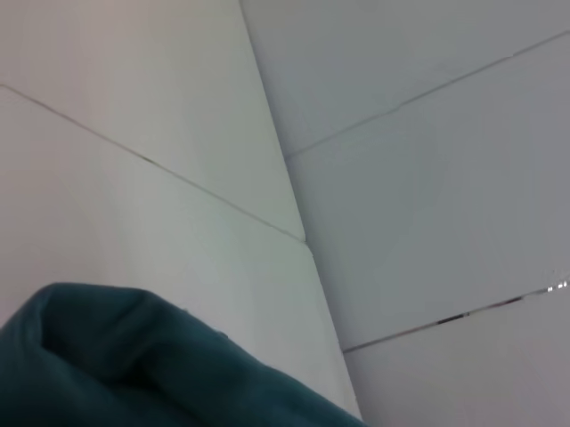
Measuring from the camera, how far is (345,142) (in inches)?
39.64

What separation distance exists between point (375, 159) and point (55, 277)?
0.702 metres

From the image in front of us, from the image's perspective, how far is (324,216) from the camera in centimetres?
99.6

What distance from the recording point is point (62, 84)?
0.468m

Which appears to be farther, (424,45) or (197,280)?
(424,45)

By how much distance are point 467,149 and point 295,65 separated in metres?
0.377

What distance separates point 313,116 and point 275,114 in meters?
0.080

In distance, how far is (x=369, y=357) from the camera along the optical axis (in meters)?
0.918

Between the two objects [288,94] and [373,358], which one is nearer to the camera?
[373,358]

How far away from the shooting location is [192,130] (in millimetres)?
688

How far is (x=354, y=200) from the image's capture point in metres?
0.980

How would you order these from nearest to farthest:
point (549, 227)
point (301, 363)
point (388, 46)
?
point (301, 363), point (549, 227), point (388, 46)

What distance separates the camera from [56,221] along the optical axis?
39.6 cm

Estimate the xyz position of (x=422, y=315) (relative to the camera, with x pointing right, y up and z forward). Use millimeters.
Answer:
(236, -162, 896)

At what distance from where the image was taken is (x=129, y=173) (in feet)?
1.674

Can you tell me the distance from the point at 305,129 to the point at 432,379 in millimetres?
501

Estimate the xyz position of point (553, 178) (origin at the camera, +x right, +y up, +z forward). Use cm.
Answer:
(42.8, 6.1, 85.5)

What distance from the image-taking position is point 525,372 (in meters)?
0.820

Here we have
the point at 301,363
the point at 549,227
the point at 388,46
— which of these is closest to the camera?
the point at 301,363

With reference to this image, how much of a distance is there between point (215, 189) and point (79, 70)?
0.231 m

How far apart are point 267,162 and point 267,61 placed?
284mm

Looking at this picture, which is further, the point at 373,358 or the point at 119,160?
the point at 373,358

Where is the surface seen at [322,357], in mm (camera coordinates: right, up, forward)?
(65, -209, 808)
